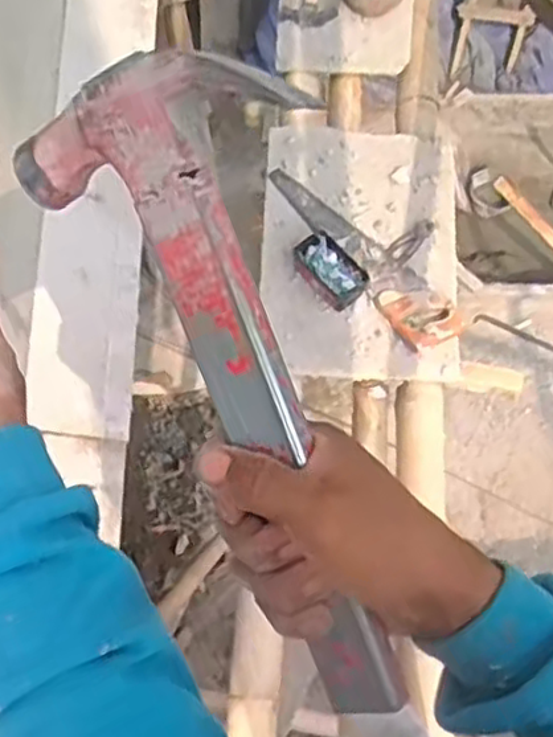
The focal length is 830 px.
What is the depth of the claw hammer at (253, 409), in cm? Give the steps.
Edge pixels: (56, 115), (405, 703)
Actual size parallel to the image plane ≈ 28.4 cm
Size in pixels = √((405 − 56)² + (703 − 115)²) = 684 px
Distance from the camera = focal length × actual size ÷ size in pixels = 830 × 28.4 ÷ 684 = 34.5 cm
